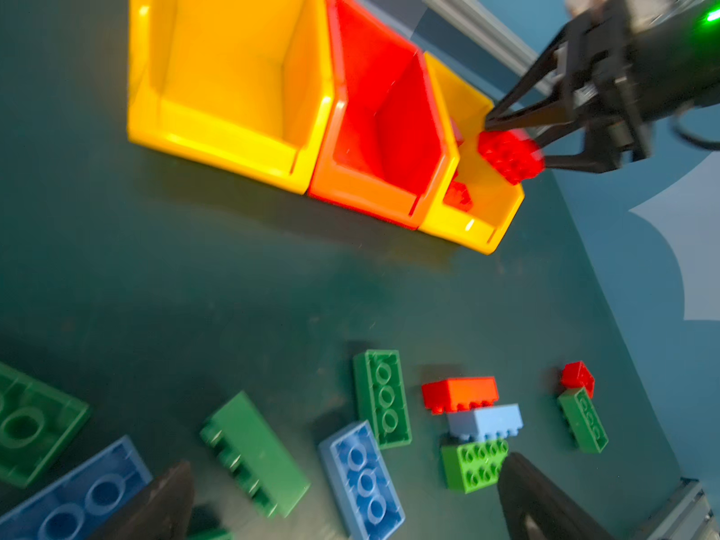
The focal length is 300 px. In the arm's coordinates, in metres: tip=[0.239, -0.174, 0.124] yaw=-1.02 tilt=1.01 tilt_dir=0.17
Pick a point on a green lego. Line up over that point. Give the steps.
Green lego: at (380, 394)
Spot straight below the gripper: (260, 462)
Error right in the image ≈ 0.095 m
Error up in the image ≈ 0.039 m
Image right, in the arm's axes = (cos(yaw), sin(yaw)) = (cos(-1.02), sin(-1.02)) = (0.523, -0.852)
Image up, in the arm's axes = (-sin(yaw), cos(yaw)) = (0.852, 0.523)
Move = error right * image right + error up * image up = 0.095 * (0.523, -0.852) + 0.039 * (0.852, 0.523) = (0.083, -0.061) m
Target = tip + move = (0.239, -0.174) + (0.083, -0.061) = (0.322, -0.235) m
Length of the move = sqrt(0.083^2 + (-0.061)^2) = 0.103 m
Lined up before moving (within 0.02 m)? 0.103 >= 0.02, so no
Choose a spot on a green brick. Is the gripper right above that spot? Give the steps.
Green brick: at (236, 432)
Spot straight below the gripper: (260, 462)
Error right in the image ≈ -0.013 m
Error up in the image ≈ 0.013 m
Image right, in the arm's axes = (cos(yaw), sin(yaw)) = (cos(-1.02), sin(-1.02)) = (0.523, -0.852)
Image up, in the arm's axes = (-sin(yaw), cos(yaw)) = (0.852, 0.523)
Move = error right * image right + error up * image up = -0.013 * (0.523, -0.852) + 0.013 * (0.852, 0.523) = (0.004, 0.018) m
Target = tip + move = (0.239, -0.174) + (0.004, 0.018) = (0.243, -0.156) m
Length of the move = sqrt(0.004^2 + 0.018^2) = 0.018 m
Lined up (within 0.02 m)? 0.018 < 0.02, so yes
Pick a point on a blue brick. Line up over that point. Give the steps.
Blue brick: at (359, 479)
Spot straight below the gripper: (260, 462)
Error right in the image ≈ 0.069 m
Error up in the image ≈ -0.012 m
Image right, in the arm's axes = (cos(yaw), sin(yaw)) = (cos(-1.02), sin(-1.02)) = (0.523, -0.852)
Image up, in the arm's axes = (-sin(yaw), cos(yaw)) = (0.852, 0.523)
Move = error right * image right + error up * image up = 0.069 * (0.523, -0.852) + (-0.012) * (0.852, 0.523) = (0.026, -0.065) m
Target = tip + move = (0.239, -0.174) + (0.026, -0.065) = (0.265, -0.239) m
Length of the move = sqrt(0.026^2 + (-0.065)^2) = 0.070 m
Lined up before moving (within 0.02 m)? 0.070 >= 0.02, so no
